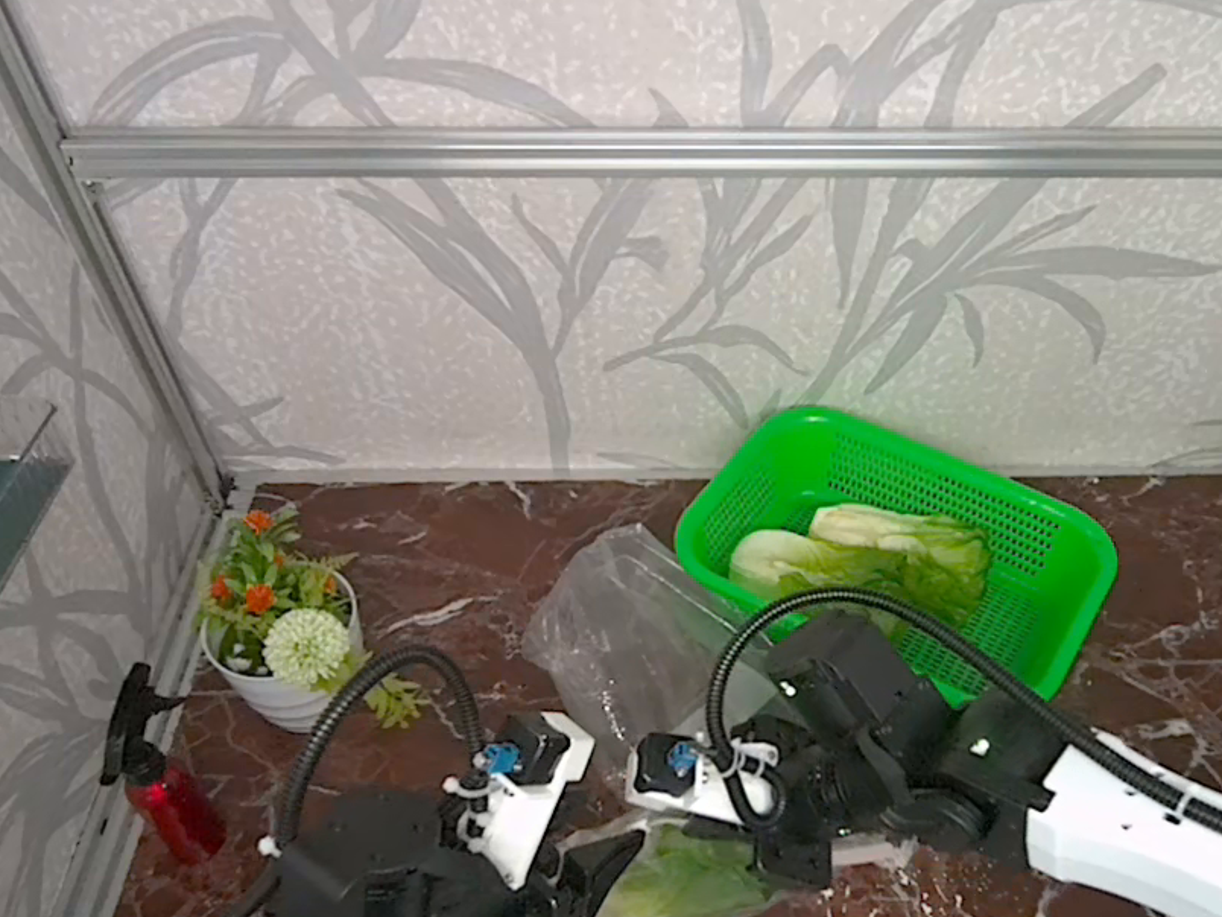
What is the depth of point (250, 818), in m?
0.98
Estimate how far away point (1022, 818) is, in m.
0.53
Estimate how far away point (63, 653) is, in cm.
99.8
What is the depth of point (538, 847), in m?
0.61
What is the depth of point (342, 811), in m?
0.54
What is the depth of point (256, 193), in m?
1.01
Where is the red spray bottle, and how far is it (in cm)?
(189, 826), 91.6 cm
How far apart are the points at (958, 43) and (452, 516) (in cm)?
67.2
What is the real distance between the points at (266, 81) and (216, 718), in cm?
56.1
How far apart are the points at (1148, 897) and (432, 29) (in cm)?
82.1
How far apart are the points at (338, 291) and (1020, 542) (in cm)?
71.4
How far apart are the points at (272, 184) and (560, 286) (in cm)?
26.9
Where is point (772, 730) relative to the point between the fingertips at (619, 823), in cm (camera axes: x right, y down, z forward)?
9.7, -5.9, -0.2
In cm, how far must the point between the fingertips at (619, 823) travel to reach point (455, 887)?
13.4
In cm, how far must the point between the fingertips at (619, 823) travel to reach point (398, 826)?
19.9
